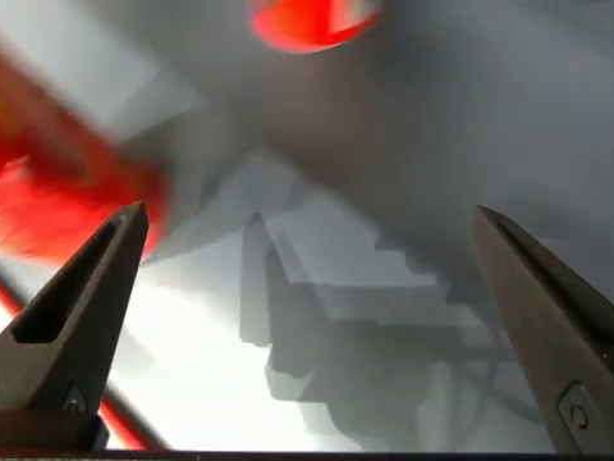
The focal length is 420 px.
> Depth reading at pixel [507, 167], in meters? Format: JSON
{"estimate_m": 0.219}
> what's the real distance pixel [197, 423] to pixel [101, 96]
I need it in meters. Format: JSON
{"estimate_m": 0.192}
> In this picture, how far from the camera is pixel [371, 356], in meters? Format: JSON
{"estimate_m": 0.197}
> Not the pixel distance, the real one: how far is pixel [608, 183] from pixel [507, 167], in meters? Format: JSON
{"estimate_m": 0.047}
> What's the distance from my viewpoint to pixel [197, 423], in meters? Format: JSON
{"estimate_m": 0.194}
